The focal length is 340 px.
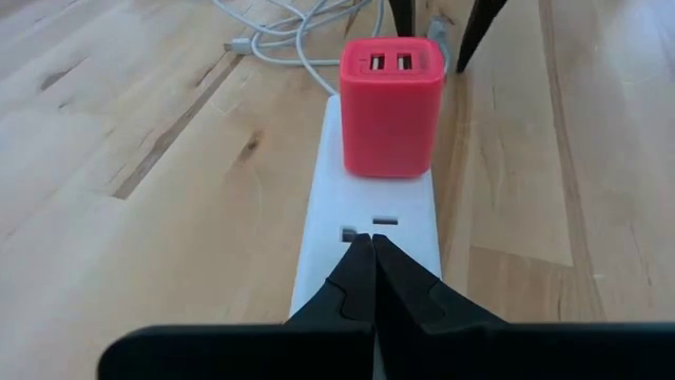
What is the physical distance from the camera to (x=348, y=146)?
0.12m

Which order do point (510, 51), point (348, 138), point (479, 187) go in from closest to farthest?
1. point (348, 138)
2. point (479, 187)
3. point (510, 51)

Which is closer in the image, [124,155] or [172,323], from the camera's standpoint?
[172,323]

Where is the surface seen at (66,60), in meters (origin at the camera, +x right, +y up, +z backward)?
(-0.215, 0.104, -0.266)

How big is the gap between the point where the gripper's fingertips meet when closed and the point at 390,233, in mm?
11

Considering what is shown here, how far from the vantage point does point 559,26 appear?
26.4 centimetres

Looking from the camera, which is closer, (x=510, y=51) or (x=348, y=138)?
(x=348, y=138)

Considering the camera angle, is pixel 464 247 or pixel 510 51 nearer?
pixel 464 247

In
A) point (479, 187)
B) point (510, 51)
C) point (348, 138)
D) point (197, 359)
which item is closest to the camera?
point (197, 359)

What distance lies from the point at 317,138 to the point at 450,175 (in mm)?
77

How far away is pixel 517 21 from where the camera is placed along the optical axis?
10.73 inches

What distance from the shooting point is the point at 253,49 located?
0.872ft

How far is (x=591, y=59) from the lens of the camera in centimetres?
23.7

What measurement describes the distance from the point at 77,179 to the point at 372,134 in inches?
6.52

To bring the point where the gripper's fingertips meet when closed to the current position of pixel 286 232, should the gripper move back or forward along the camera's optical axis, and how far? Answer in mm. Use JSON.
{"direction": "forward", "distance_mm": 47}

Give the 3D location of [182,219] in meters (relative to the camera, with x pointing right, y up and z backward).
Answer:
(-0.075, -0.013, -0.163)

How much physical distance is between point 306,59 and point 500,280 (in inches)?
7.76

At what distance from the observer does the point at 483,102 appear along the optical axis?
215 millimetres

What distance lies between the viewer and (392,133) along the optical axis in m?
0.11

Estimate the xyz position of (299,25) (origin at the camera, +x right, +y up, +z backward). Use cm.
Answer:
(-3.5, 14.1, -28.7)

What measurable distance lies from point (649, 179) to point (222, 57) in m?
0.28

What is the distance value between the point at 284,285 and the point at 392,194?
0.06m

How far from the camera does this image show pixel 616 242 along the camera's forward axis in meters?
0.15

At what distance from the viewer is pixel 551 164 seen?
0.594 feet

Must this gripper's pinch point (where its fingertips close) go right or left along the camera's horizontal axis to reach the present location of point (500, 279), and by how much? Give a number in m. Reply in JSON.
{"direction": "right", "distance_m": 0.055}

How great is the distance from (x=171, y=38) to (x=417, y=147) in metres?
0.26

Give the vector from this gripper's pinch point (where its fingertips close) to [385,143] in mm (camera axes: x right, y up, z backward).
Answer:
(5, 36, -7)
